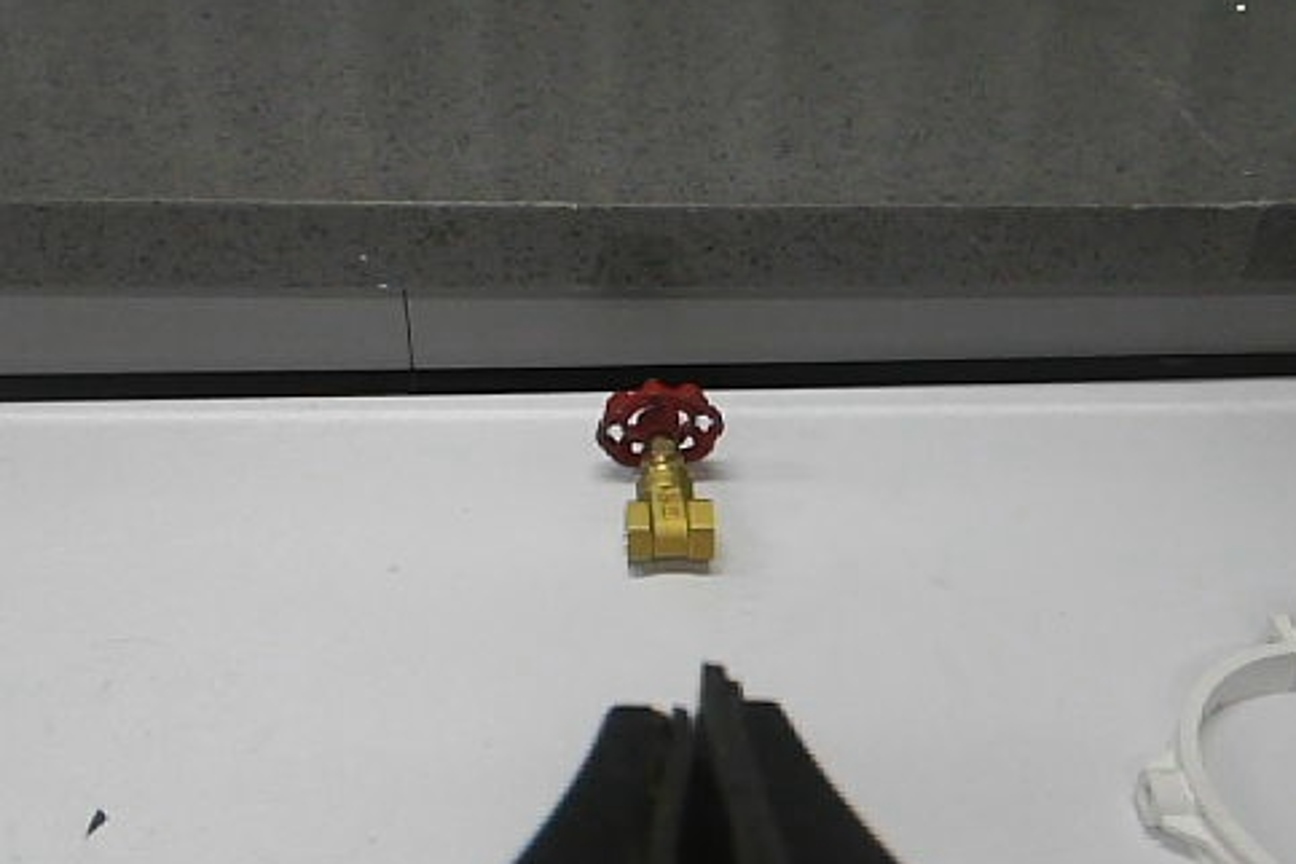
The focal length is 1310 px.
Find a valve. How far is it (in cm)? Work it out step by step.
Position in the image: (661, 427)
Edge pixels: (651, 562), (663, 386)
Apparent span = sqrt((663 - 651)^2 + (562 - 386)^2) = 176 px
Real span: about 7.3 cm
Depth = focal length * real span / apparent span = 1310 * 7.3 / 176 = 54.3 cm
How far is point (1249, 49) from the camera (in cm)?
69.5
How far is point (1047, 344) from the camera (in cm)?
61.8
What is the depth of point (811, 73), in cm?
64.9
